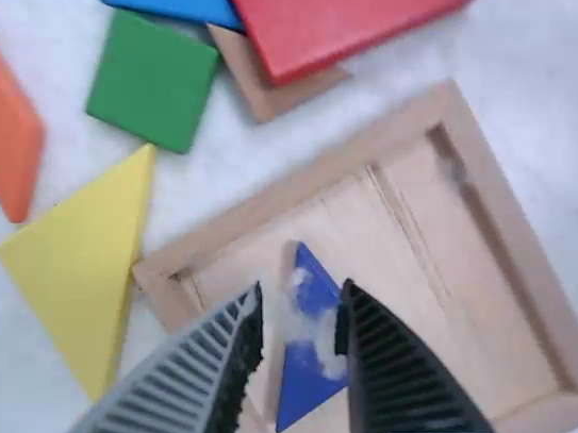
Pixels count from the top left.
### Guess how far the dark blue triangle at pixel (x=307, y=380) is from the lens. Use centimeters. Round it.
roughly 17 cm

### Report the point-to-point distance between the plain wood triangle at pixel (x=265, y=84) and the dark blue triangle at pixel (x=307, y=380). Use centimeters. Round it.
roughly 10 cm

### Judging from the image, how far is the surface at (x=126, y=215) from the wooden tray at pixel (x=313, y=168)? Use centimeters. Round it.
roughly 6 cm

